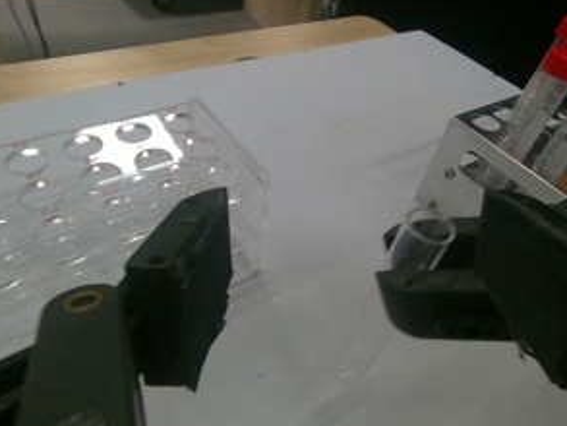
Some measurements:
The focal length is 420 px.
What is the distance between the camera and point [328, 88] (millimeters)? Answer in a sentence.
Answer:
The depth is 414 millimeters.
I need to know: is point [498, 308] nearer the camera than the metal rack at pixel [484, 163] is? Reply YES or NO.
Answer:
YES
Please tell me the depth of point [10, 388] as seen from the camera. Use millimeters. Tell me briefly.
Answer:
68 millimeters or so.
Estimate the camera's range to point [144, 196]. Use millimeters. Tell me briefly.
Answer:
About 187 millimeters from the camera.
